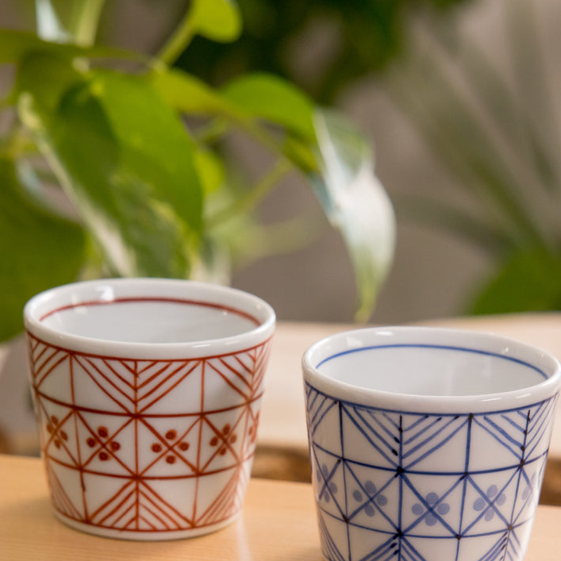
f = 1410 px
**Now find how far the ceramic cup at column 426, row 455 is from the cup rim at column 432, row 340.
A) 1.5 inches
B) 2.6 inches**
B

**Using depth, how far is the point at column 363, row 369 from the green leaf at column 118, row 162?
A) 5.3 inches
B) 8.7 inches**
A

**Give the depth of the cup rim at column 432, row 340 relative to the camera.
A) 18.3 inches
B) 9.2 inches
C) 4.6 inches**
A

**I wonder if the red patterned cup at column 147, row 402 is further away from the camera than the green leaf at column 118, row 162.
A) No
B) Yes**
A

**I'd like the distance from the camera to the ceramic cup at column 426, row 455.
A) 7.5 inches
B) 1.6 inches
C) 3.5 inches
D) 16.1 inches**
D

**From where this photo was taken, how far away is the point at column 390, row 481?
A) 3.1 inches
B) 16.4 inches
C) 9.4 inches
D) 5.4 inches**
B

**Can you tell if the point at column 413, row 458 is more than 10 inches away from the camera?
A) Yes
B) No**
A

